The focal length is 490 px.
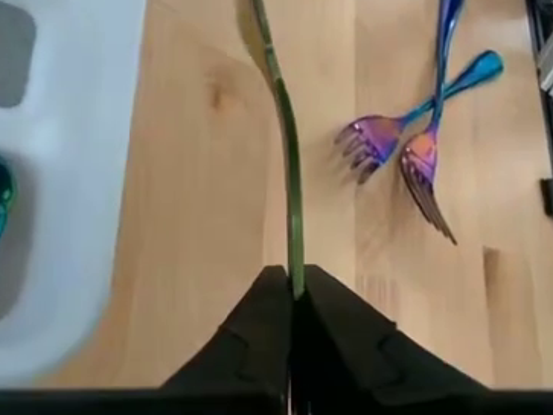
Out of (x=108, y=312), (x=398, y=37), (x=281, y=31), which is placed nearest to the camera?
(x=108, y=312)

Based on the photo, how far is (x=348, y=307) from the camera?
0.08 metres

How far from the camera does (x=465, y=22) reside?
0.32m

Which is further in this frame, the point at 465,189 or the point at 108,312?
the point at 465,189

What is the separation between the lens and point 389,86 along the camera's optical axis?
256 millimetres

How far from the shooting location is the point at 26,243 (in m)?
0.13

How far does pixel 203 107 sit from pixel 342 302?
12.2 centimetres

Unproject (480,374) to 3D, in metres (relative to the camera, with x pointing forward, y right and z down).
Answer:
(0.244, 0.099, 0.081)

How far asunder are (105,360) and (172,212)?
0.170ft

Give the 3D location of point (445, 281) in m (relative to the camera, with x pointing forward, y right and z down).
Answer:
(0.245, 0.082, 0.036)

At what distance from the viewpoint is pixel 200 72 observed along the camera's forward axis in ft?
0.62

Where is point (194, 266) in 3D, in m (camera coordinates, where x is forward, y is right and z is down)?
(0.169, -0.028, 0.020)

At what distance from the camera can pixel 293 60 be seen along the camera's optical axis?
220mm

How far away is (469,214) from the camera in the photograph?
0.889 feet

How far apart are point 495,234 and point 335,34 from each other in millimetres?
142

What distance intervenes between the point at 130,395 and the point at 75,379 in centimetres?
12.0

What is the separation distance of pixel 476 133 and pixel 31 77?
242 millimetres

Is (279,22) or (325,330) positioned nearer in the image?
(325,330)

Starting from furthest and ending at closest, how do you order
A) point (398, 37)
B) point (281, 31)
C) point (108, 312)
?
point (398, 37)
point (281, 31)
point (108, 312)

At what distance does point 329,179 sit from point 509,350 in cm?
14.0

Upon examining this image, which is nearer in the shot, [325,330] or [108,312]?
[325,330]

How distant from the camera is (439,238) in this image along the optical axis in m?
0.25

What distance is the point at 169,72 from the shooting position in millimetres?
180
